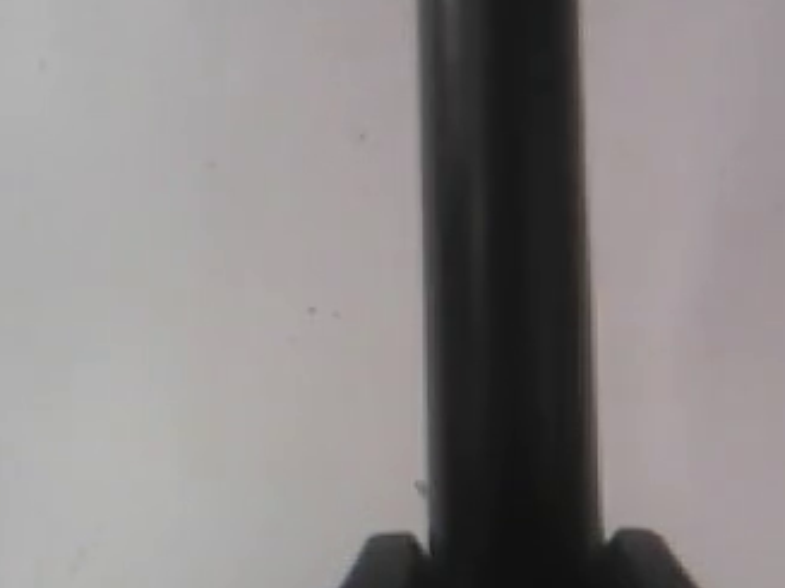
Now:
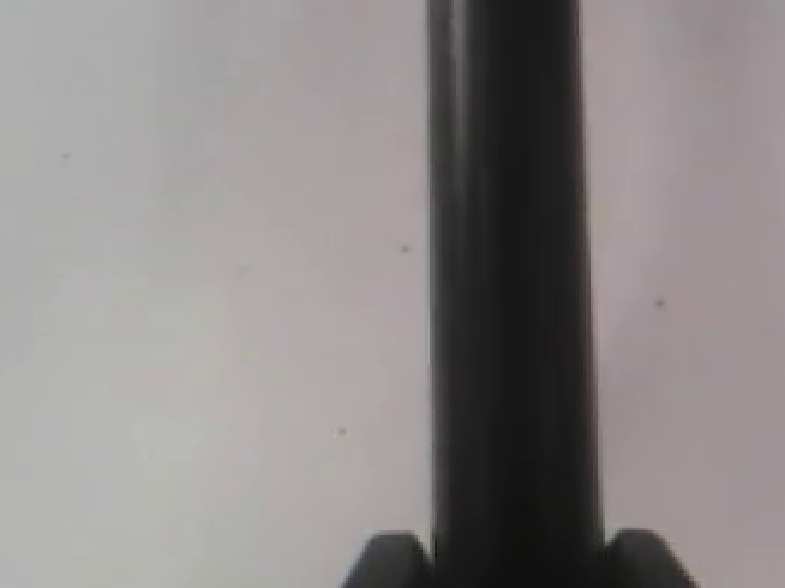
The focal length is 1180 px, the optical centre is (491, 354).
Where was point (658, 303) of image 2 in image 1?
[605, 186]
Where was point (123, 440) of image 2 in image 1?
[123, 339]
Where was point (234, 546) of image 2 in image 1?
[229, 432]
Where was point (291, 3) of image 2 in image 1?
out of view
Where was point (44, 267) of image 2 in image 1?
[44, 181]
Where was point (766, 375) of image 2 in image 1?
[704, 247]
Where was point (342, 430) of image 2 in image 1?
[323, 320]
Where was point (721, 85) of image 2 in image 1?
out of view
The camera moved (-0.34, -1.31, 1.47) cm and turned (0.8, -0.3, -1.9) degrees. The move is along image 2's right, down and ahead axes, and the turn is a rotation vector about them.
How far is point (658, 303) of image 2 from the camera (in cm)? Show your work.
In image 1: (605, 186)
Lens distortion: small
Without the rotation = (605, 186) rotated by (-0.8, 0.3, 1.9) degrees = (616, 207)
Parallax in y = 207 - 303 = -96 px
Pixels from centre = 207 - 354 = -147 px
Depth = (focal length · move down - pixels from centre · move ahead) / parallax = (1180 · (-1.31) - (-147) · 1.47) / (-96) = (-1545.8 - (-216.09)) / (-96) = -1329.71 / (-96) = 13.9 cm
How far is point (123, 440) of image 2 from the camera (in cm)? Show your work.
In image 1: (123, 339)
Lens distortion: small
Without the rotation = (123, 339) rotated by (-0.8, 0.3, 1.9) degrees = (130, 343)
Parallax in y = 343 - 440 = -97 px
Pixels from centre = 343 - 354 = -11 px
Depth = (focal length · move down - pixels from centre · move ahead) / parallax = (1180 · (-1.31) - (-11) · 1.47) / (-97) = (-1545.8 - (-16.17)) / (-97) = -1529.63 / (-97) = 15.8 cm
